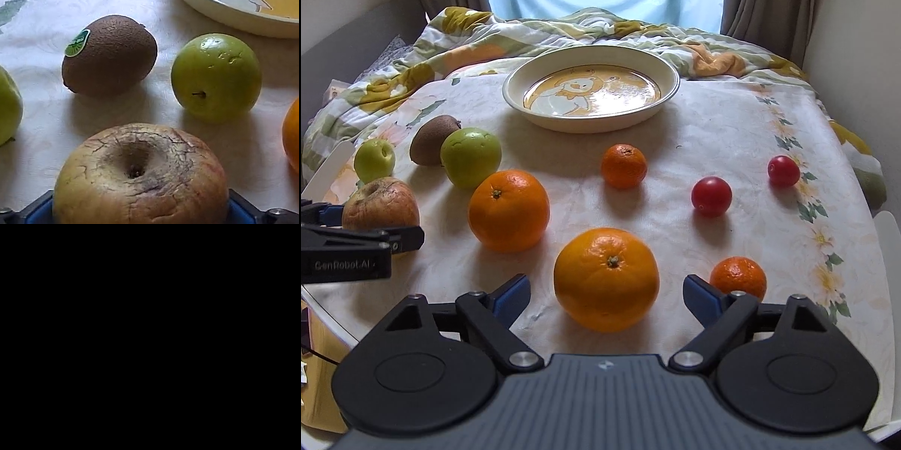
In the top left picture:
Query: What's the minimum gripper opening that fits around the kiwi at (110, 61)?
a: 0.9 inches
b: 0.5 inches
c: 2.4 inches
d: 1.4 inches
Result: c: 2.4 inches
